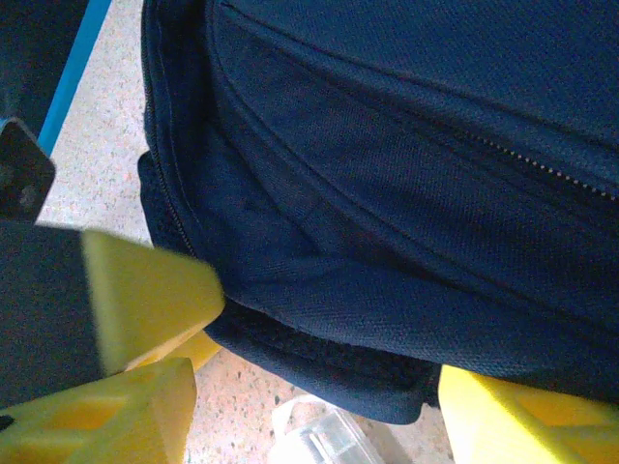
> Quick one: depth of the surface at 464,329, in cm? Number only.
7.6
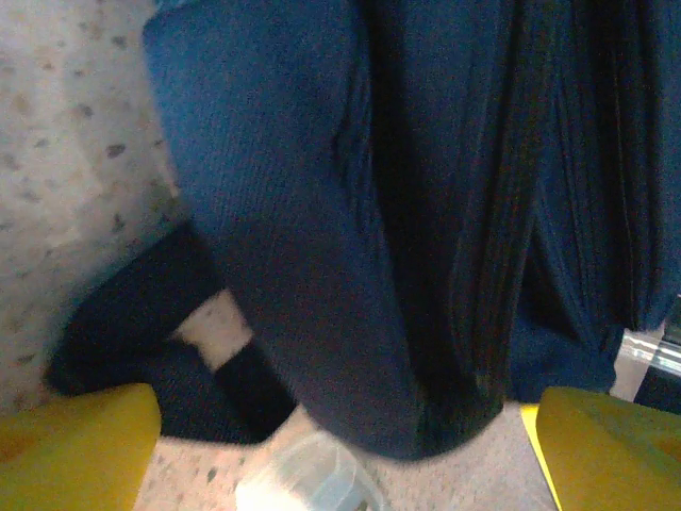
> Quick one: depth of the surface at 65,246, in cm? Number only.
8.2
